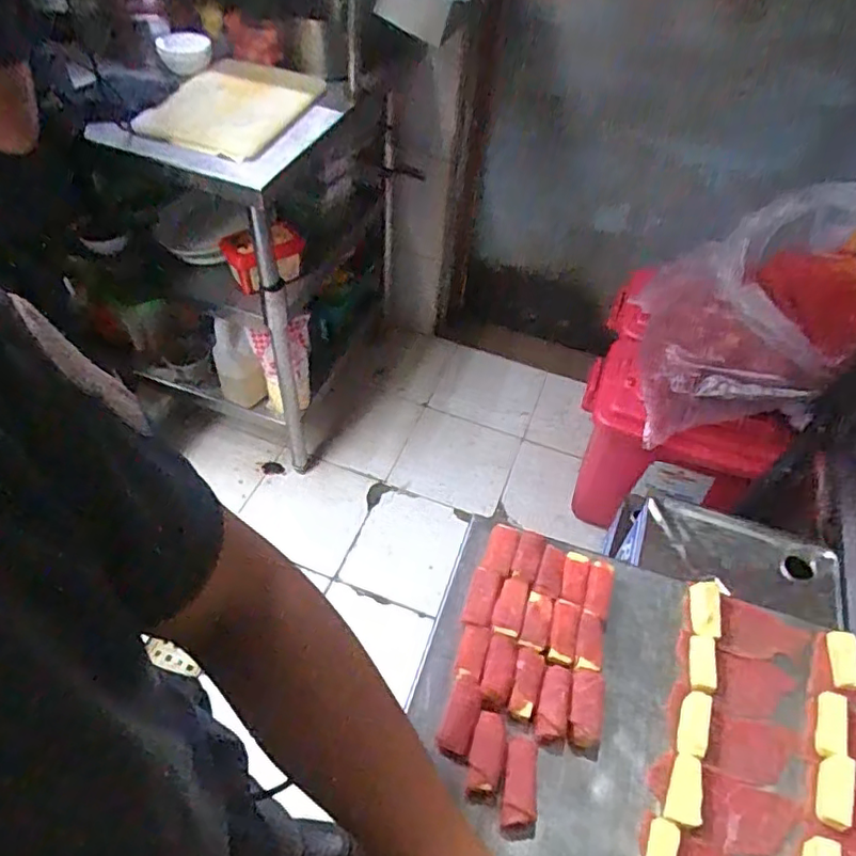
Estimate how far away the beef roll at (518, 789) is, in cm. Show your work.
Edges: (518, 734), (518, 830)
Physical size ≈ 6.9 cm
Size in pixels = 830 - 734 = 96 px
Focal length ≈ 620 px
Depth = focal length · physical size / size in pixels = 620 · 6.9 / 96 = 44.6 cm
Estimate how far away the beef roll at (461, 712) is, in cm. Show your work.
Edges: (473, 678), (448, 757)
Physical size ≈ 6.2 cm
Size in pixels = √((473 - 448)² + (757 - 678)²) = 83 px
Depth = focal length · physical size / size in pixels = 620 · 6.2 / 83 = 46.3 cm
